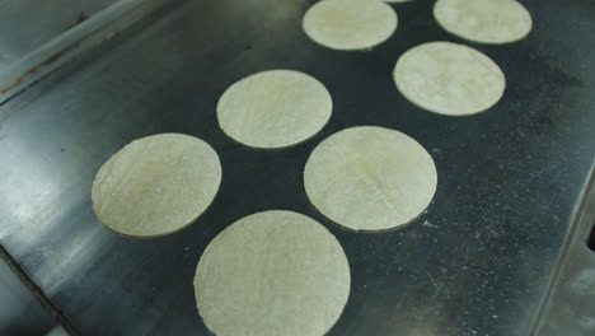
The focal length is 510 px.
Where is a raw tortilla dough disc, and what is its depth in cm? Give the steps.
Position in the image: (157, 185)
Edges: (94, 210), (218, 159)
Size in pixels = √((218 − 94)² + (210 − 159)²) = 134 px
Actual size ≈ 14.8 cm
Depth = focal length × actual size ÷ size in pixels = 510 × 14.8 ÷ 134 = 56.3 cm
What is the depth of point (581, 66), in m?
0.662
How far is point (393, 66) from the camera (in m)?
0.675
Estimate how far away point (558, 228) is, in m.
0.526
